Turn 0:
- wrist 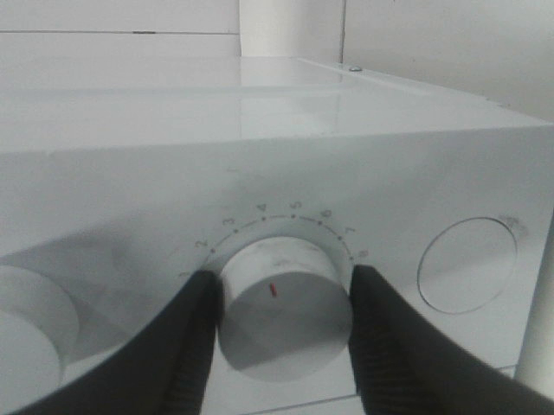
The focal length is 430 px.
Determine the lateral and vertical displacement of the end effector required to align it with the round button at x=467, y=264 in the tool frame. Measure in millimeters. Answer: Right 60 mm / up 2 mm
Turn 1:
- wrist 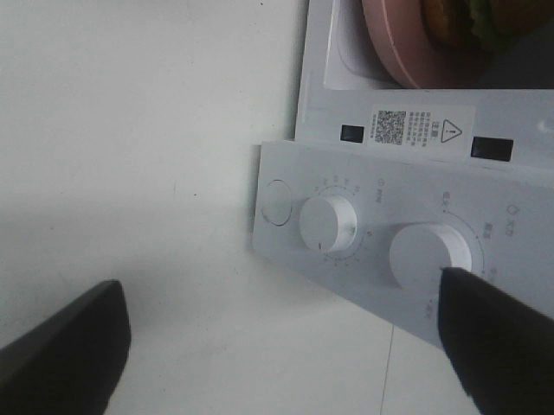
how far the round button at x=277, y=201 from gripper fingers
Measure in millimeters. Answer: 199 mm
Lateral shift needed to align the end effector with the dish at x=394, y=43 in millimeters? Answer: Right 91 mm
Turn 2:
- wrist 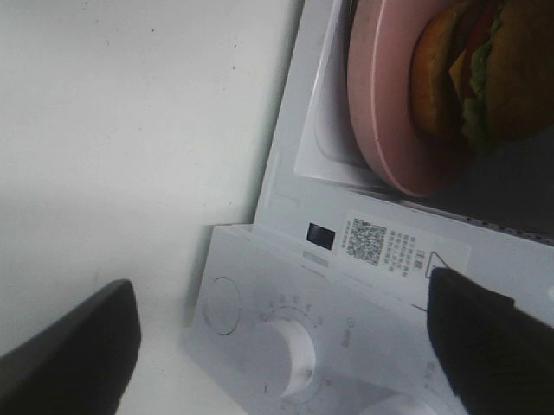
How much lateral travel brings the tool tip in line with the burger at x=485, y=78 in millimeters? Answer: Right 141 mm
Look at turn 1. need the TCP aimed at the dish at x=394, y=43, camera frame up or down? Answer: Up
